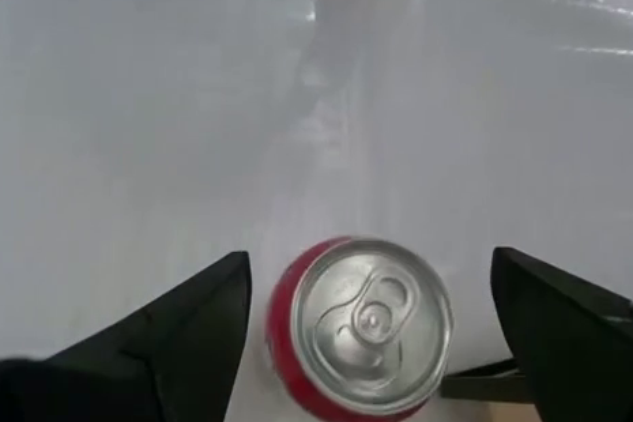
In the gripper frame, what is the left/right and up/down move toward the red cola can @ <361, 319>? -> The gripper should go 1 millimeter to the right and 28 millimeters down.
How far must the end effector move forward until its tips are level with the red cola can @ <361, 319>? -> 1 inch ahead.
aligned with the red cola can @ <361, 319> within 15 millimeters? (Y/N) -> N
